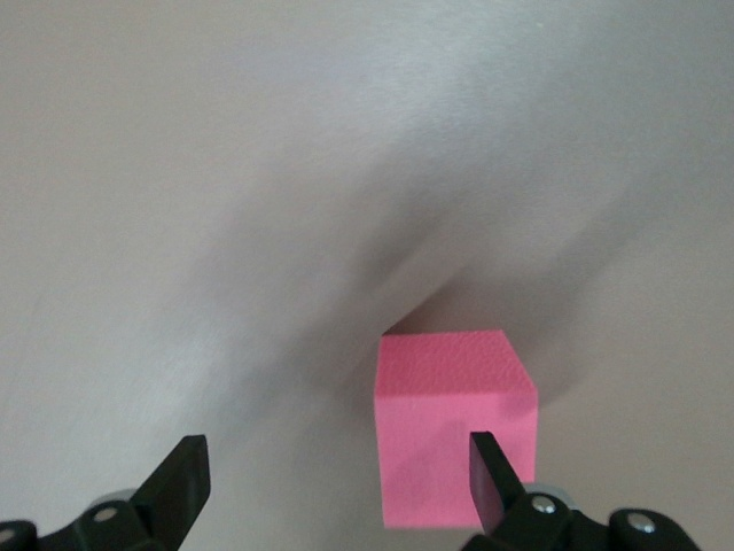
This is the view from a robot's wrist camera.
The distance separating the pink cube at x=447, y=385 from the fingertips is 4.5 cm.
